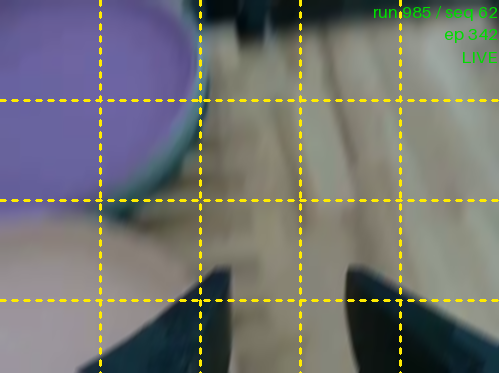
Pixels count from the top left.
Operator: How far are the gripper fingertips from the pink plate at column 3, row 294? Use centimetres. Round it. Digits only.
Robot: 16
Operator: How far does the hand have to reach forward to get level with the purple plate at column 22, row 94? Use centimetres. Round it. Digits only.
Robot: 18
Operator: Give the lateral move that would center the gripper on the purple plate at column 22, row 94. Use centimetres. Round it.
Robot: left 16
